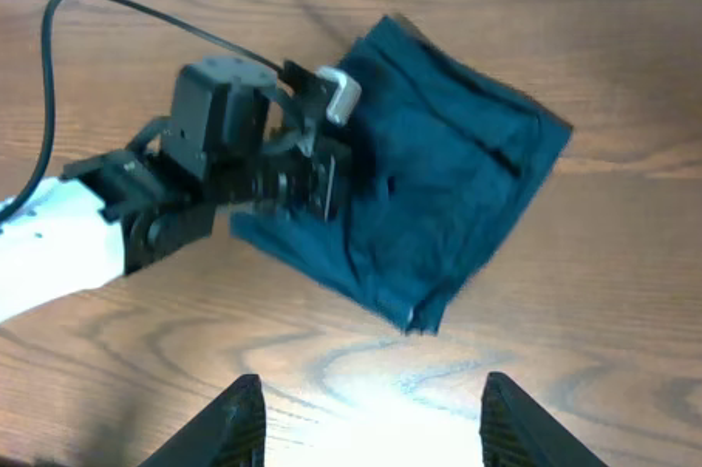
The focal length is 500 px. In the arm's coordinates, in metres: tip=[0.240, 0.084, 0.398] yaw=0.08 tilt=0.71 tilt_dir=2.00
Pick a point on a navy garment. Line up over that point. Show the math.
Navy garment: at (453, 138)
Where the gripper would land: (494, 363)
Error right in the picture: about -0.028 m
Error up in the picture: about 0.223 m
Picture right, in the arm's axes = (cos(yaw), sin(yaw)) = (cos(0.08), sin(0.08)) = (0.997, 0.080)
Picture up, in the arm's axes = (-sin(yaw), cos(yaw)) = (-0.080, 0.997)
Move = error right * picture right + error up * picture up = -0.028 * (0.997, 0.080) + 0.223 * (-0.080, 0.997) = (-0.046, 0.220) m
Target = tip + move = (0.240, 0.084) + (-0.046, 0.220) = (0.194, 0.304) m
Distance to move = sqrt((-0.046)^2 + 0.220^2) = 0.225 m
Lined up already (within 0.02 m)? 0.225 >= 0.02, so no
